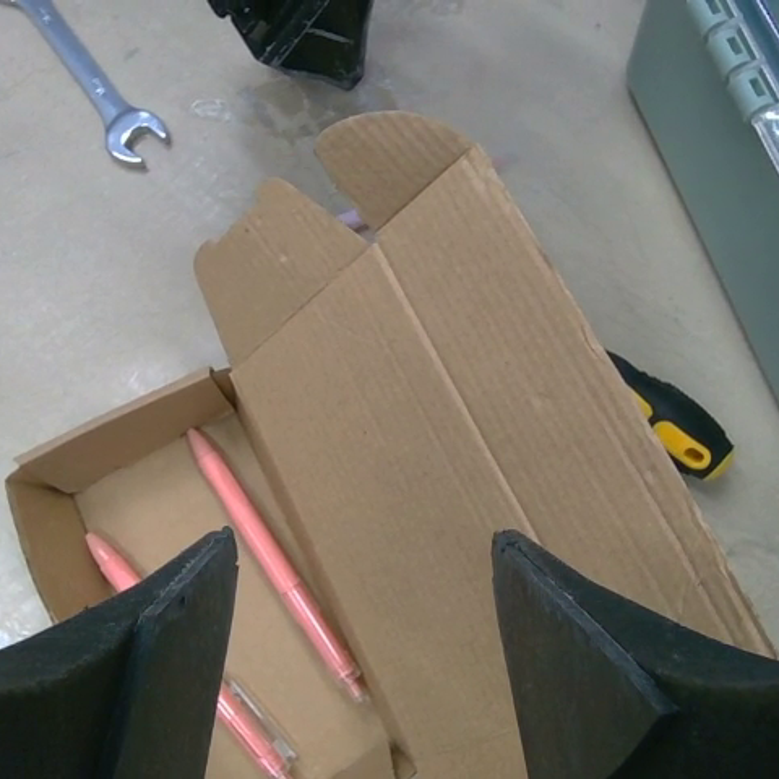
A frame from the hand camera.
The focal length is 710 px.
Prompt: how far ahead of the gripper tips is the yellow-and-black screwdriver handle seen at (688, 430) along its axis
Response: around 4.9 inches

Prompt: Estimate the left/right move needed to align the gripper with the box seen at (421, 417).
Response: 0.7 inches to the right

Prompt: Left/right offset of the yellow-and-black screwdriver handle seen at (688, 430) with respect to the end effector?
Response: 5.7 inches to the right

Prompt: Along the gripper's forward direction, how far do the fingertips have left to the box seen at (421, 417)?
Response: around 3.2 inches

